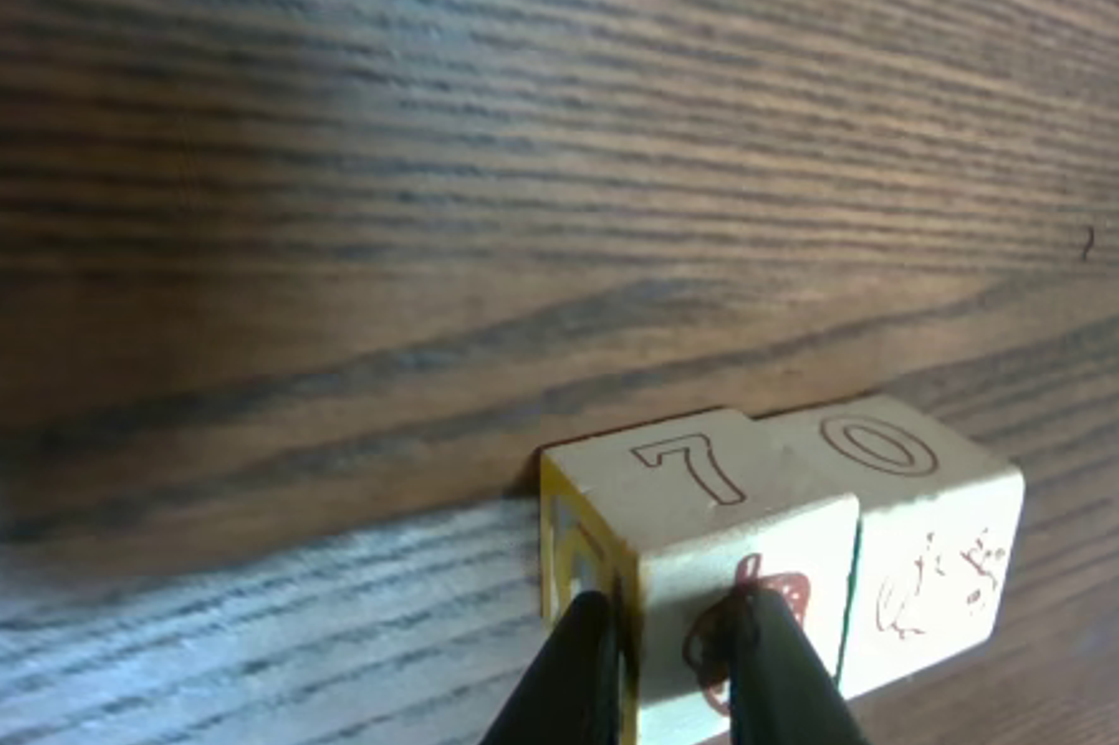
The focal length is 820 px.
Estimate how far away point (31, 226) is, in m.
0.07
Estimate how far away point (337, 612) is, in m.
0.10
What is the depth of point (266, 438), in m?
0.09
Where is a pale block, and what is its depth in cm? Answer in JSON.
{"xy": [933, 486], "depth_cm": 10.9}
